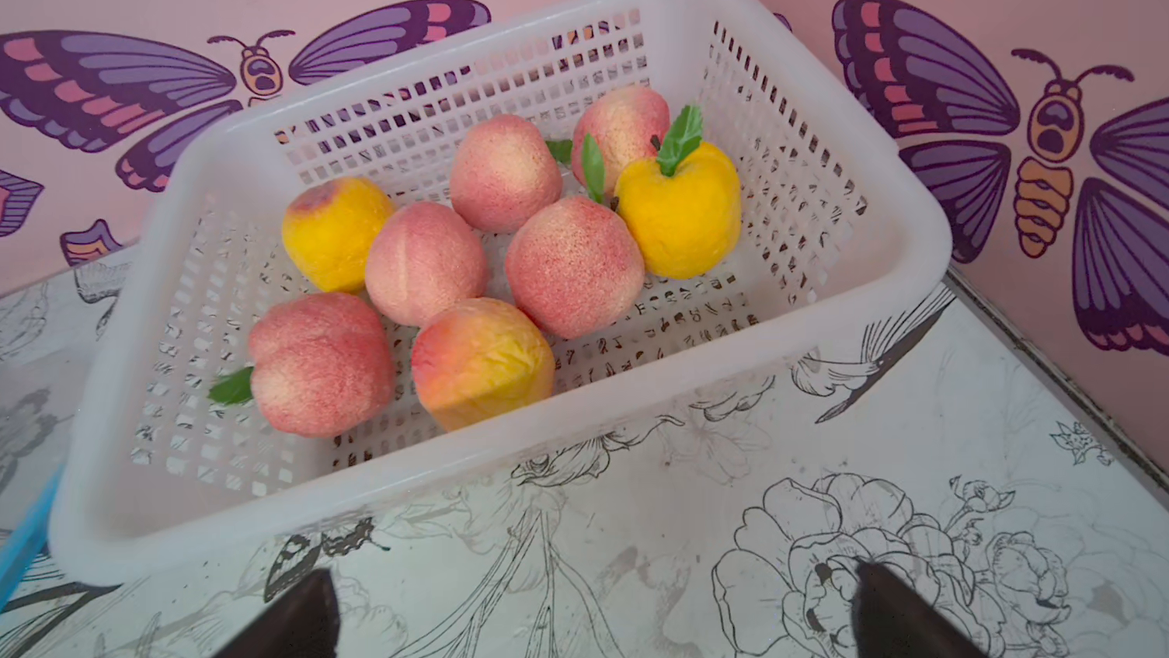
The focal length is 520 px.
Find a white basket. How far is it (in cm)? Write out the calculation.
Position in the image: (183, 478)
Opposite edges: (88, 384), (870, 118)
Apparent size = sqrt((870 - 88)^2 + (384 - 118)^2) = 826 px
Physical size: about 35.6 cm
Depth = focal length * physical size / apparent size = 520 * 35.6 / 826 = 22.4 cm
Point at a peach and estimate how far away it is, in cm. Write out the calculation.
Position in the image: (572, 255)
Opposite edges: (515, 300), (632, 237)
Apparent size = sqrt((632 - 515)^2 + (300 - 237)^2) = 133 px
Physical size: about 6.7 cm
Depth = focal length * physical size / apparent size = 520 * 6.7 / 133 = 26.2 cm
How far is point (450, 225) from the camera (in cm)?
29.5
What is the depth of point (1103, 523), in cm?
22.0
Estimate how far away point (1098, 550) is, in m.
0.215
